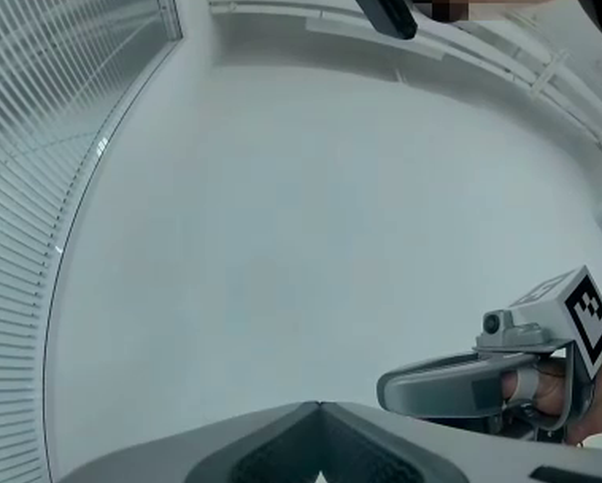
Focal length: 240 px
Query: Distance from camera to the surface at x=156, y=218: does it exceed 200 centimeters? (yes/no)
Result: No.
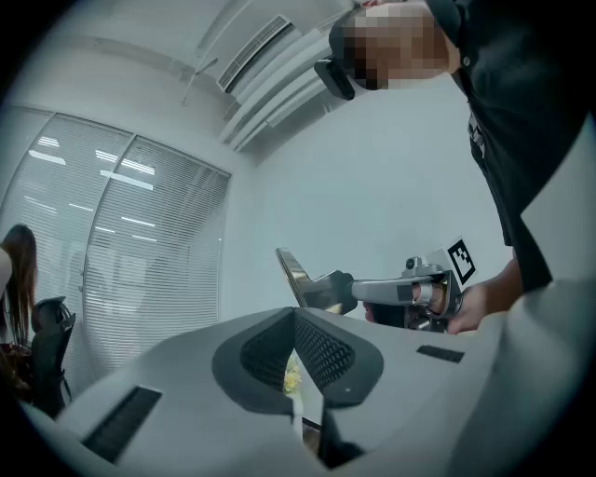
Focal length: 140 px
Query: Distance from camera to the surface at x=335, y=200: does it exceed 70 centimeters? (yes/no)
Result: Yes.
